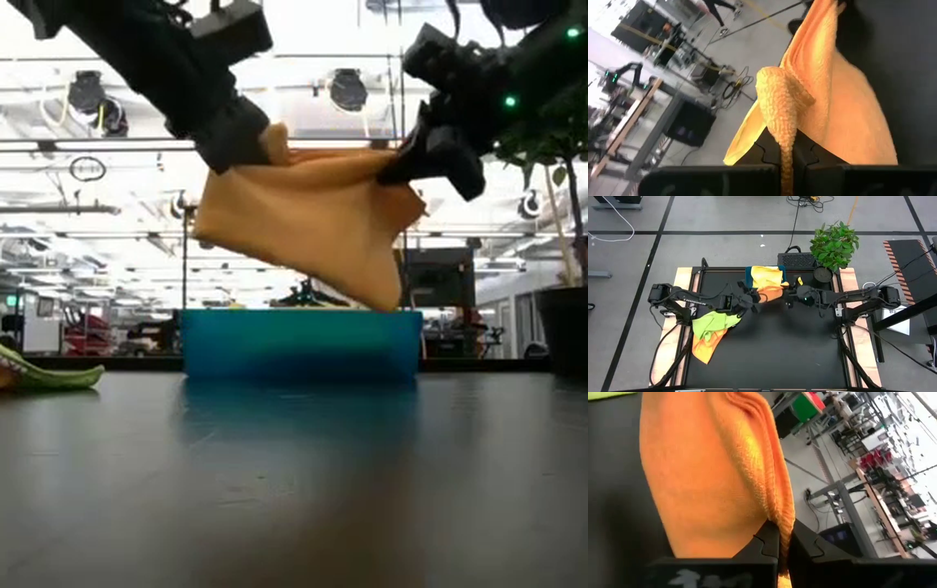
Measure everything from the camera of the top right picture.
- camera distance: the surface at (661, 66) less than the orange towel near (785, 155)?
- No
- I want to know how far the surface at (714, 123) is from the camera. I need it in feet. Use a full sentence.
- In camera coordinates, the surface at (714, 123) has a depth of 7.7 ft.
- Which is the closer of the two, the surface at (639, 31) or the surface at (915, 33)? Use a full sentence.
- Of the surface at (639, 31) and the surface at (915, 33), the one in front from the camera's view is the surface at (915, 33).
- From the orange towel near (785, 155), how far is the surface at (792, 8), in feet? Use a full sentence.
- Between the orange towel near (785, 155) and the surface at (792, 8), the distance is 9.6 ft.
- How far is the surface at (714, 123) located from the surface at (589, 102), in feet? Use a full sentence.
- In the real scene, the surface at (714, 123) and the surface at (589, 102) are separated by 6.1 ft, point to point.
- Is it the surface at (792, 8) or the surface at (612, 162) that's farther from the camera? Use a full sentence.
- Between the surface at (612, 162) and the surface at (792, 8), the one that lies farther from the camera is the surface at (792, 8).
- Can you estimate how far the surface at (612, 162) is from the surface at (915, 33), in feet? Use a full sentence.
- The straight-line distance between the surface at (915, 33) and the surface at (612, 162) is 9.0 ft.
